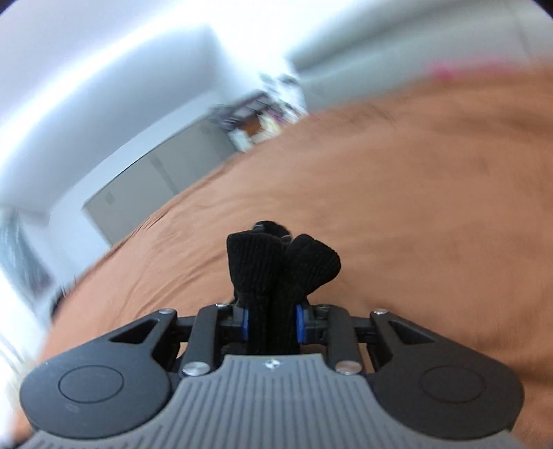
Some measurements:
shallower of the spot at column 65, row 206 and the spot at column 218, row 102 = the spot at column 65, row 206
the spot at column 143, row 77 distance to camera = 2.57 metres
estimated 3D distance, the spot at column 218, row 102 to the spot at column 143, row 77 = 1.74 metres
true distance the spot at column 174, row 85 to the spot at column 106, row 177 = 1.83 metres
